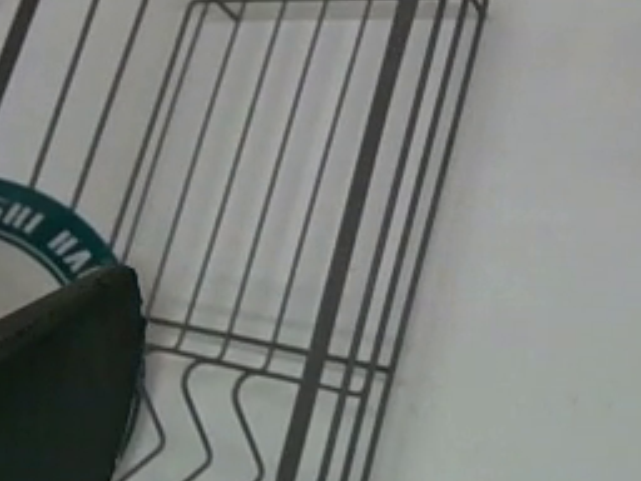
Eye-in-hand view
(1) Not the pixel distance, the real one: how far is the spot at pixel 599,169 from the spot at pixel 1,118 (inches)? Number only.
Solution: 17.7
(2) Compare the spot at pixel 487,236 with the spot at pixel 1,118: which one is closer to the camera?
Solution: spot at pixel 487,236
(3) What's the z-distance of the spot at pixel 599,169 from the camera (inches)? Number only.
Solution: 17.3
